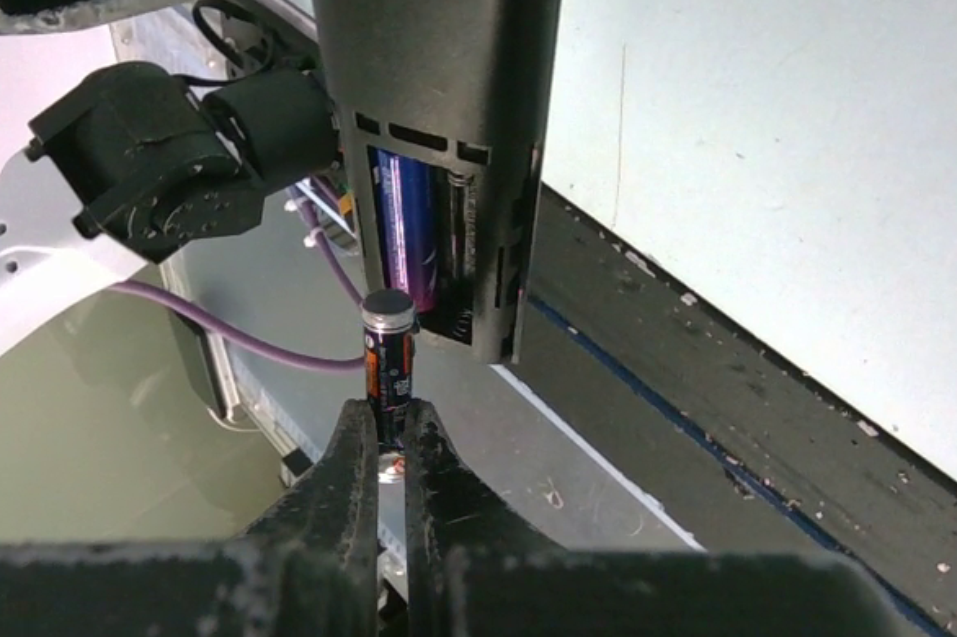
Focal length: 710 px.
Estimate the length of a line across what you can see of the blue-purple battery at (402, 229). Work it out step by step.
Real size ≈ 1.1 cm
Edge pixels: (382, 231), (434, 227)
Size in pixels = √((434 − 382)² + (231 − 227)²) = 52 px
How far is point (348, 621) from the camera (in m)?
0.05
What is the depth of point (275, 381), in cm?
74.8
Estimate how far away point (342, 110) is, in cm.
12.1
